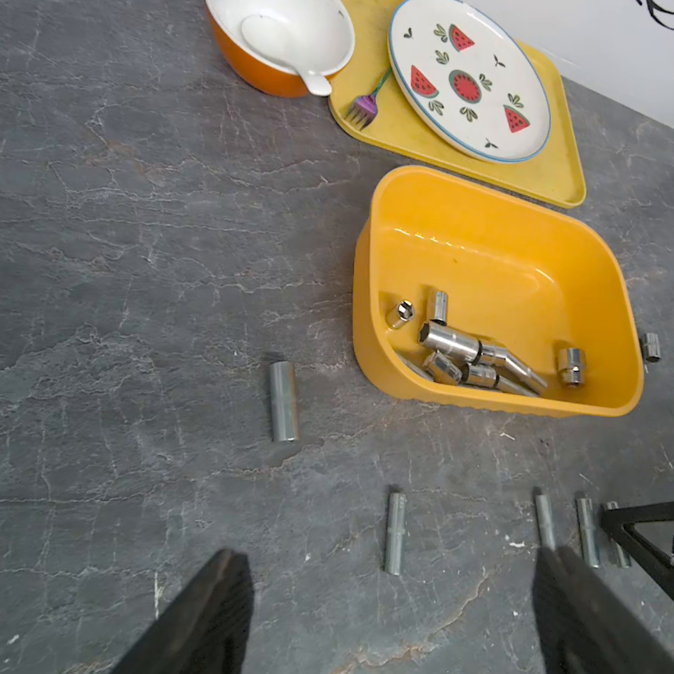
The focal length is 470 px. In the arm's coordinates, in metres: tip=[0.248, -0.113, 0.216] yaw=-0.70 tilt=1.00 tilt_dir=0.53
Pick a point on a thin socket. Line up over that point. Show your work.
Thin socket: pixel (281, 371)
Where the gripper would land: (223, 553)
Gap right in the image ~ 0.020 m
Gap up in the image ~ 0.098 m
Image right, in the arm's axes = (cos(yaw), sin(yaw)) = (cos(-0.70), sin(-0.70)) = (0.765, -0.644)
Image up, in the arm's axes = (-sin(yaw), cos(yaw)) = (0.644, 0.765)
Move = gap right * image right + gap up * image up = 0.020 * (0.765, -0.644) + 0.098 * (0.644, 0.765) = (0.078, 0.062) m
Goal = tip + move = (0.248, -0.113) + (0.078, 0.062) = (0.326, -0.051) m
Distance to move = sqrt(0.078**2 + 0.062**2) = 0.100 m
Already lined up (within 0.02 m)? 0.100 >= 0.02, so no
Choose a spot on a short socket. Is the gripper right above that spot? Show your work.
Short socket: pixel (439, 336)
Where the gripper would land: (223, 553)
Gap right in the image ~ 0.137 m
Gap up in the image ~ 0.137 m
Image right, in the arm's axes = (cos(yaw), sin(yaw)) = (cos(-0.70), sin(-0.70)) = (0.765, -0.644)
Image up, in the arm's axes = (-sin(yaw), cos(yaw)) = (0.644, 0.765)
Move = gap right * image right + gap up * image up = 0.137 * (0.765, -0.644) + 0.137 * (0.644, 0.765) = (0.193, 0.017) m
Goal = tip + move = (0.248, -0.113) + (0.193, 0.017) = (0.441, -0.096) m
Distance to move = sqrt(0.193**2 + 0.017**2) = 0.194 m
Lined up (within 0.02 m)? 0.194 >= 0.02, so no
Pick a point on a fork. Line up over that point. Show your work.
Fork: pixel (361, 115)
Where the gripper would land: (223, 553)
Gap right in the image ~ 0.071 m
Gap up in the image ~ 0.335 m
Image right, in the arm's axes = (cos(yaw), sin(yaw)) = (cos(-0.70), sin(-0.70)) = (0.765, -0.644)
Image up, in the arm's axes = (-sin(yaw), cos(yaw)) = (0.644, 0.765)
Move = gap right * image right + gap up * image up = 0.071 * (0.765, -0.644) + 0.335 * (0.644, 0.765) = (0.270, 0.211) m
Goal = tip + move = (0.248, -0.113) + (0.270, 0.211) = (0.518, 0.098) m
Distance to move = sqrt(0.270**2 + 0.211**2) = 0.343 m
Already lined up (within 0.02 m)? 0.343 >= 0.02, so no
